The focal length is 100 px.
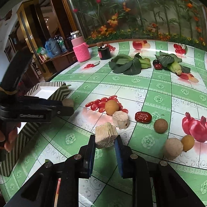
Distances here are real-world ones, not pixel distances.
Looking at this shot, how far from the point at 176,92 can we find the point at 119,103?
0.472ft

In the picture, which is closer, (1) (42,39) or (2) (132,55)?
(2) (132,55)

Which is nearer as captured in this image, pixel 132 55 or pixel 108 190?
pixel 108 190

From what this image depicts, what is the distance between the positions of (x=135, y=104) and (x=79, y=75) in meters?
0.264

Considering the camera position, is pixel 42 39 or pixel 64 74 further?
pixel 42 39

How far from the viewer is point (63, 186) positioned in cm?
4.0

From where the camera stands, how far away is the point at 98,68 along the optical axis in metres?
0.373

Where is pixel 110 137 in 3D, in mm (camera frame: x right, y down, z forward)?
(7, 37, 102)

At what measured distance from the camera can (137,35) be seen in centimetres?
93.0

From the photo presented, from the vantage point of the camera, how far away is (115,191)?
86mm

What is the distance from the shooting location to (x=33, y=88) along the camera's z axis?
0.355 m

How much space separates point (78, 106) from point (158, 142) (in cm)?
18.2

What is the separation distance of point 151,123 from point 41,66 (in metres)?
2.424

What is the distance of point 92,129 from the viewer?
0.170 metres

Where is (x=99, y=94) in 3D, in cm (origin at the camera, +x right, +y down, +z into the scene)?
(-0.9, -2.2, 23.9)

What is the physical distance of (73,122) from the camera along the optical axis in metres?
0.193

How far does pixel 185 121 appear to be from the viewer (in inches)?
5.12
